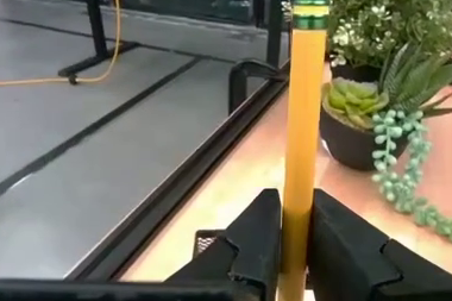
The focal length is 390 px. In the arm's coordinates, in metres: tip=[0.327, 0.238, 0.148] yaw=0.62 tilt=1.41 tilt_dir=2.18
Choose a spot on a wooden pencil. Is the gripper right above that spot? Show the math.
Wooden pencil: pixel (302, 75)
Going straight down, the gripper lands at: (292, 205)
Error right in the image ≈ -0.002 m
Error up in the image ≈ -0.007 m (as if seen from straight overhead; perspective puts the point's pixel above the landing spot)
Image right, in the arm's axes = (cos(yaw), sin(yaw)) = (cos(0.62), sin(0.62)) = (0.814, 0.581)
Image up, in the arm's axes = (-sin(yaw), cos(yaw)) = (-0.581, 0.814)
Move = error right × image right + error up × image up = -0.002 × (0.814, 0.581) + (-0.007) × (-0.581, 0.814) = (0.002, -0.007) m
Goal = tip + move = (0.327, 0.238) + (0.002, -0.007) = (0.329, 0.231) m
Length of the move = √(0.002² + (-0.007)²) = 0.007 m
Lined up (within 0.02 m)? 0.007 < 0.02, so yes
